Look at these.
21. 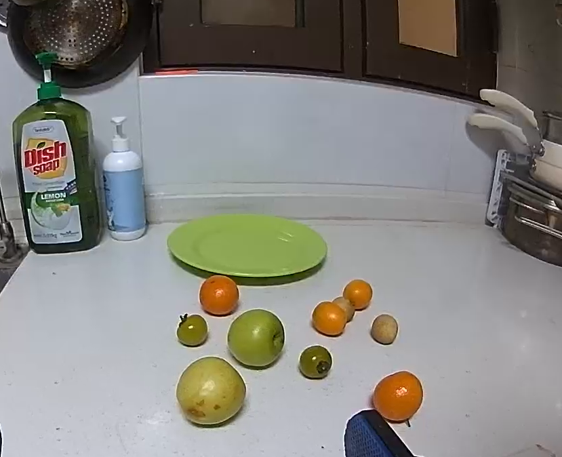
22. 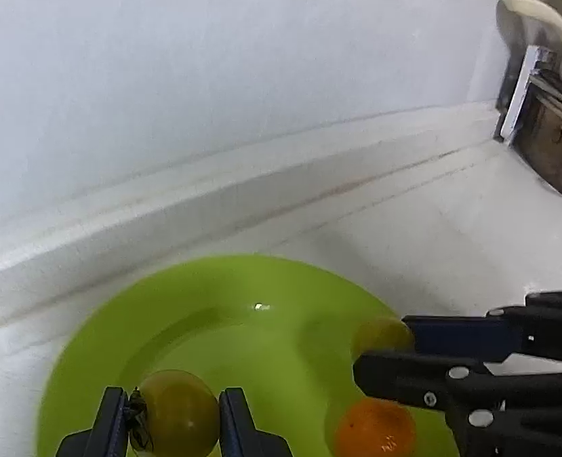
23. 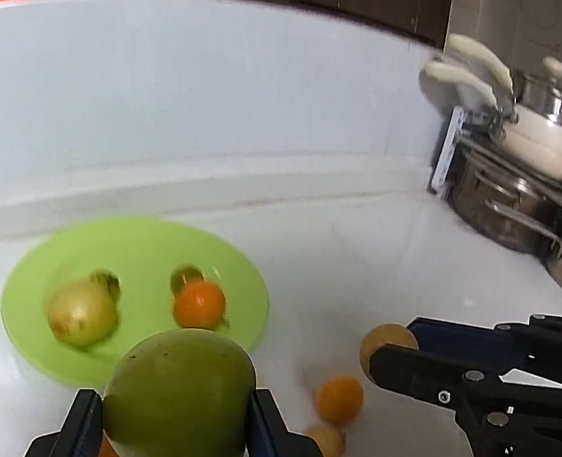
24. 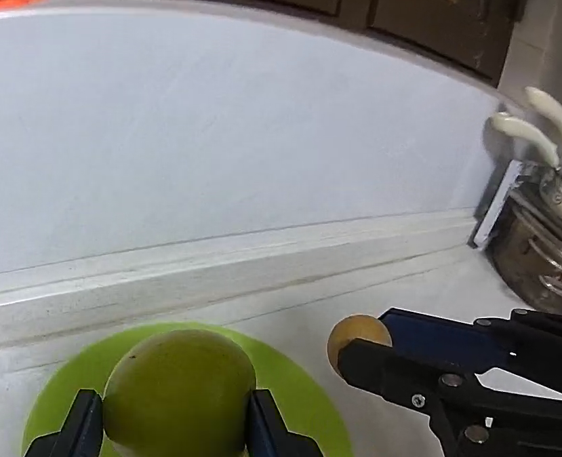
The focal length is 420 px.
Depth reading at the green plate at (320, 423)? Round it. ~28 centimeters.
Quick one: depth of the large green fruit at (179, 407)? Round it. ~9 centimeters.
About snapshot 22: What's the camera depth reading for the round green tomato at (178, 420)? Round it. ~10 centimeters.
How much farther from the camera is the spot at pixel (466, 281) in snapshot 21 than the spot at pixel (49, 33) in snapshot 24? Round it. 37 centimeters.
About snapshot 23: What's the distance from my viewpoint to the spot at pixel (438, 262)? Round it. ~52 centimeters.
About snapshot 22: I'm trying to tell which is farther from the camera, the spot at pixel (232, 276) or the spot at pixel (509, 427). The spot at pixel (232, 276).
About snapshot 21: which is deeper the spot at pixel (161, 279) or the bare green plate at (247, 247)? The bare green plate at (247, 247).
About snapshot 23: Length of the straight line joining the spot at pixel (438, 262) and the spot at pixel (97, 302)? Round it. ~42 centimeters.
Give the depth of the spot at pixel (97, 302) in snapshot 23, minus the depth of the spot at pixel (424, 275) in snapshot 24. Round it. -28 centimeters.
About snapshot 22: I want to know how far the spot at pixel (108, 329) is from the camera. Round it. ~21 centimeters.
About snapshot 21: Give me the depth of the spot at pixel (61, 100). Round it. ~50 centimeters.
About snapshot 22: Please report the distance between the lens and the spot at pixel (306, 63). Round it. ~29 centimeters.
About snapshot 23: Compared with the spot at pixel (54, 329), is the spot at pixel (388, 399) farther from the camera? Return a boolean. True
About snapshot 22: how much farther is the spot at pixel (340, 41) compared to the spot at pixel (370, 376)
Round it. ~15 centimeters.
